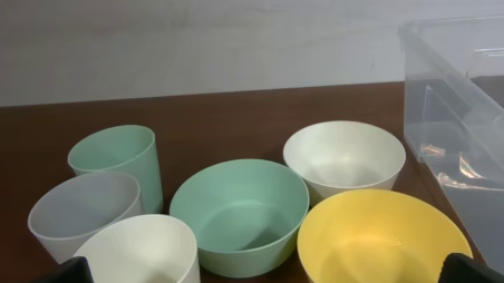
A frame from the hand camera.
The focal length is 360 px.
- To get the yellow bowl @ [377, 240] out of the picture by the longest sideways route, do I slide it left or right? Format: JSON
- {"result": "left"}
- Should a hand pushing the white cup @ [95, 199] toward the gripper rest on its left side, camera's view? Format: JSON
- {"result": "yes"}
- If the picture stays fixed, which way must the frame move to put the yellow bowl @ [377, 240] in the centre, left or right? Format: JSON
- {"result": "right"}
